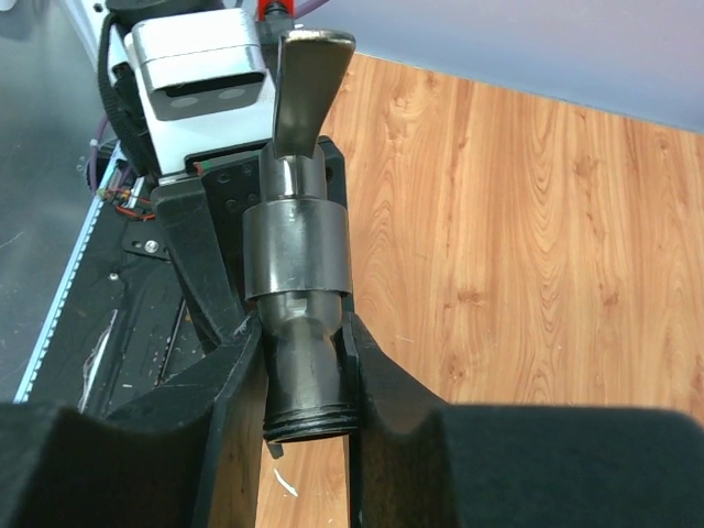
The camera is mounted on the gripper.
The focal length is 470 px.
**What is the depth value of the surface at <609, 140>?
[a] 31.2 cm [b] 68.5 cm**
[b]

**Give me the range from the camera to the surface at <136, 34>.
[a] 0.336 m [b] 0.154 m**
[b]

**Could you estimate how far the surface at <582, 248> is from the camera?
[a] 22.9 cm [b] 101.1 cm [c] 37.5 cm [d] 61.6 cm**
[d]

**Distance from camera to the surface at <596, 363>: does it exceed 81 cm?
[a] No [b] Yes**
[a]

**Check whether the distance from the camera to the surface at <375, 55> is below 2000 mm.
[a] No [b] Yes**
[b]

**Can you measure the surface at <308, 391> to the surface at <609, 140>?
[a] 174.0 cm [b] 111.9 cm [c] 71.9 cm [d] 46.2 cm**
[c]

